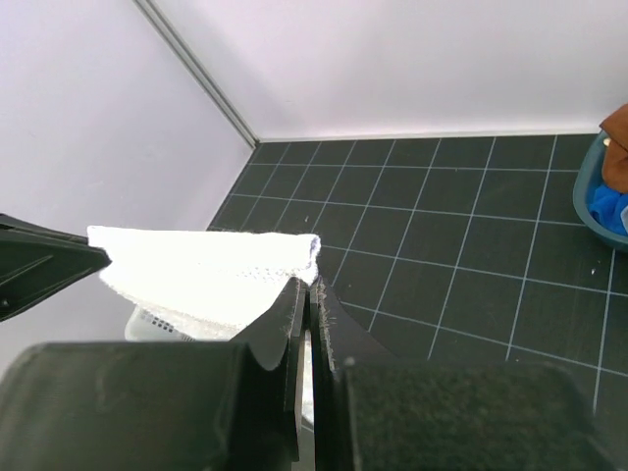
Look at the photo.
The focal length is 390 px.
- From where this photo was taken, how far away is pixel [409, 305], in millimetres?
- 648 mm
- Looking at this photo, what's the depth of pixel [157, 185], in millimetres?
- 948 mm
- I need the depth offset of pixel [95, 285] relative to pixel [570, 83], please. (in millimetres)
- 228 mm
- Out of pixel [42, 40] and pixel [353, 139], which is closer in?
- Pixel [42, 40]
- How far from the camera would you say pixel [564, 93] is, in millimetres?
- 651 mm
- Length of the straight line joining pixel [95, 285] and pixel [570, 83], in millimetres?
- 1017 mm
